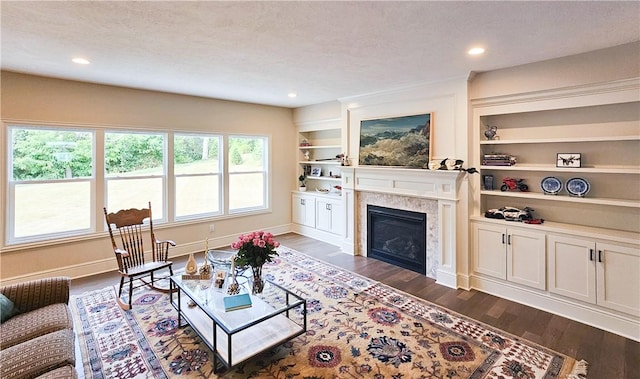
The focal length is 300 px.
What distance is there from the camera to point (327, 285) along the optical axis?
381 centimetres

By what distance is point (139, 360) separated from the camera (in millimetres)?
2398

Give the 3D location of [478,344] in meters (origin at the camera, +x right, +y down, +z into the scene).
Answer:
(1.35, 1.32, 2.59)

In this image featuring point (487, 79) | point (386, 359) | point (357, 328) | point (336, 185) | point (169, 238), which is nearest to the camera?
point (386, 359)

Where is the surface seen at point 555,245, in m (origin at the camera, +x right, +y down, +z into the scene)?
(2.43, 0.58, 3.14)

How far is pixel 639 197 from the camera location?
2.94m

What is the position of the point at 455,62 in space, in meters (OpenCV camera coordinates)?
(1.43, -1.34, 3.21)

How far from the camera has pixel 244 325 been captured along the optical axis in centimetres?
219

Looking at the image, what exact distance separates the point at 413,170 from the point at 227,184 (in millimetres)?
3318

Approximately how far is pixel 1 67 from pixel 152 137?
5.78 ft

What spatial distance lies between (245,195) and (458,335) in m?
4.39

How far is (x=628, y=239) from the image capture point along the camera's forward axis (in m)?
2.71

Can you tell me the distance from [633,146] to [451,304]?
7.72 ft

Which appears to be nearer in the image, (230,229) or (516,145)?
(516,145)

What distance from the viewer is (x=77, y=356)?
95.8 inches

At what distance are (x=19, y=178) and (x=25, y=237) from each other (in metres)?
0.75

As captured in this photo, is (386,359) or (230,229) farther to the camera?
(230,229)

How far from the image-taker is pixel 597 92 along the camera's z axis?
293cm

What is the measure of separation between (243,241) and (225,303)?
52cm

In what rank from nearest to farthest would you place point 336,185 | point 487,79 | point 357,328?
point 357,328, point 487,79, point 336,185

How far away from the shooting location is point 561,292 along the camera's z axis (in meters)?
3.12

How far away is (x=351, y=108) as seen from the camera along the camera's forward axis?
16.6 ft

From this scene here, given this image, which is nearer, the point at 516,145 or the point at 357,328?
the point at 357,328
